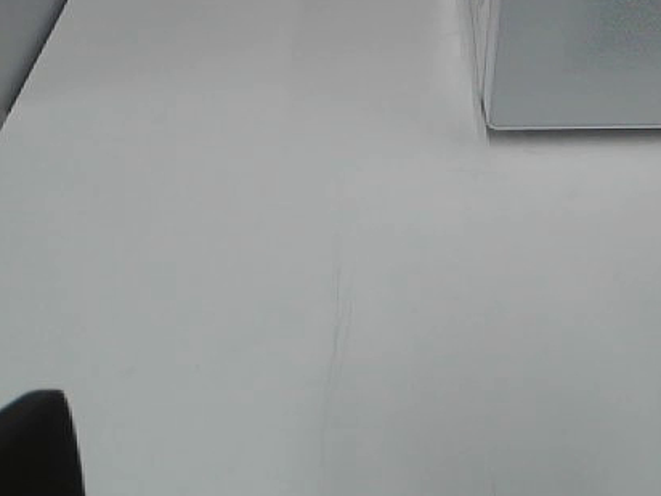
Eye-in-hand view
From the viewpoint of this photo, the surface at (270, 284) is 48 centimeters away.
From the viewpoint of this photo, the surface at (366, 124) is 57 centimeters away.
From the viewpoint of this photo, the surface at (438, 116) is 57 centimeters away.
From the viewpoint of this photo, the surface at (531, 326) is 44 centimeters away.
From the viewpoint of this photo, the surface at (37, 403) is 11 centimeters away.
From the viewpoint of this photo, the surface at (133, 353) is 45 centimeters away.
